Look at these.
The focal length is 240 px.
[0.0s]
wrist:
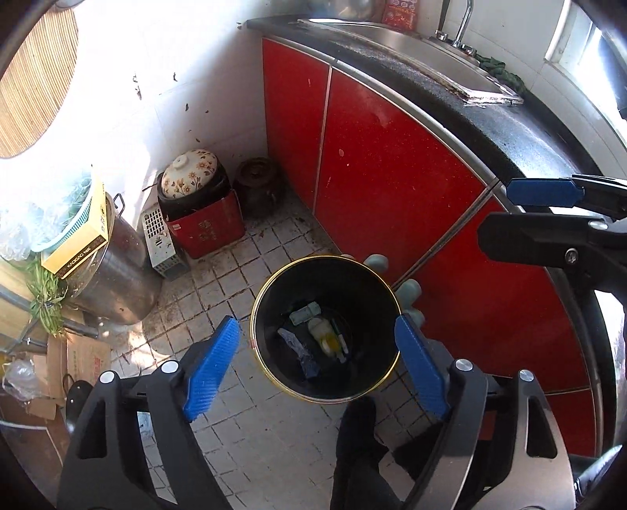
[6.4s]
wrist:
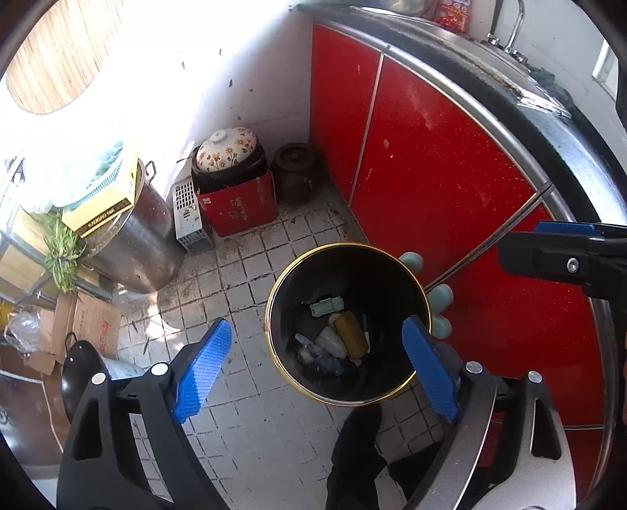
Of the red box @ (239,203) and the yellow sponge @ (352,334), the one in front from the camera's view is the yellow sponge.
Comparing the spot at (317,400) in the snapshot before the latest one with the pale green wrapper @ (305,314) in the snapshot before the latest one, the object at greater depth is the pale green wrapper @ (305,314) in the snapshot before the latest one.
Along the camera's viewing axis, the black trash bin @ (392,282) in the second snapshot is 40.6 cm out.
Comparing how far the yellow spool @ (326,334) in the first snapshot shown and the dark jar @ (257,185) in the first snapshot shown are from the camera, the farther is the dark jar.
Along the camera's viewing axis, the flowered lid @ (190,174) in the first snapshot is 68.6 cm out.
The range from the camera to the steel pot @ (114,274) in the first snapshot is 56.9 cm.
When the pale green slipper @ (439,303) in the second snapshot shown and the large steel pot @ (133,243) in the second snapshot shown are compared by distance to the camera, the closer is the pale green slipper.
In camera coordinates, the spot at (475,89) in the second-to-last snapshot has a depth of 41.1 cm.
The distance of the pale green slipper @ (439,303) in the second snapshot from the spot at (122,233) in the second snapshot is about 82.0 cm.
